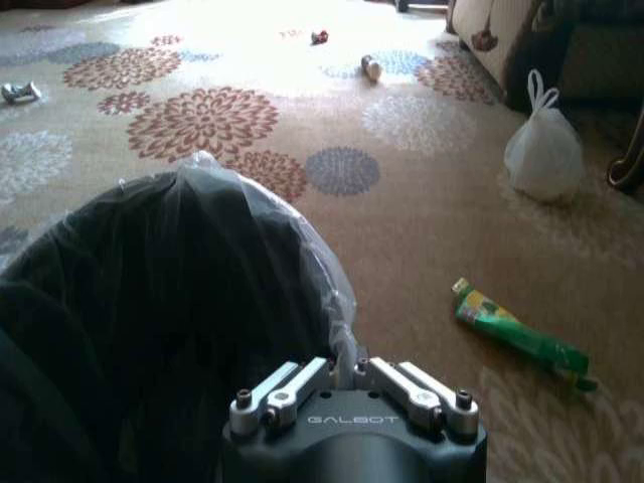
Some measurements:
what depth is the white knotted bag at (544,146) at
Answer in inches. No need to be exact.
35 inches
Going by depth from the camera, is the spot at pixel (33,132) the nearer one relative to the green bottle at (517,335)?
no
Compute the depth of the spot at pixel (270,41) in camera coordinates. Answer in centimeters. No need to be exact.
203 centimeters
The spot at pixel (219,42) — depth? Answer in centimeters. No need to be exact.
203 centimeters
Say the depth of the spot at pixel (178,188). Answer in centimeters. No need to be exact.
21 centimeters
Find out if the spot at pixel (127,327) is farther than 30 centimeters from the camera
no
